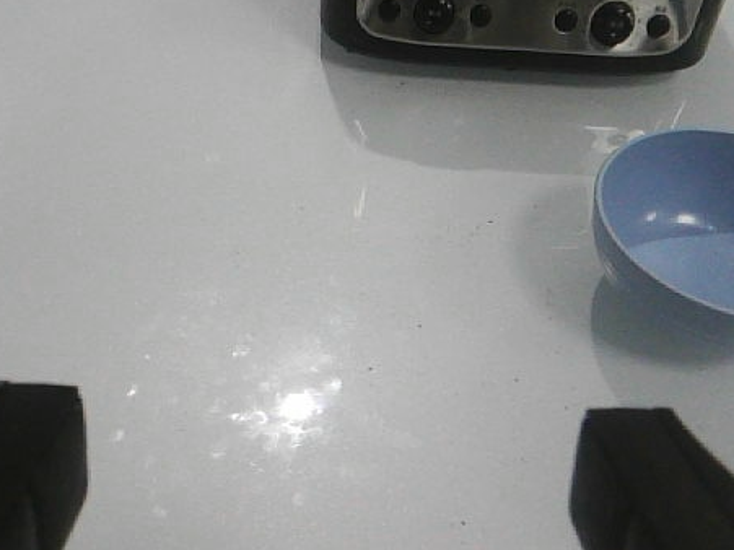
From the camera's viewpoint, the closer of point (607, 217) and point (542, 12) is point (607, 217).
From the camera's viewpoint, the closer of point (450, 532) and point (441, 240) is point (450, 532).
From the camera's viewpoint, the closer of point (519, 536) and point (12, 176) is point (519, 536).
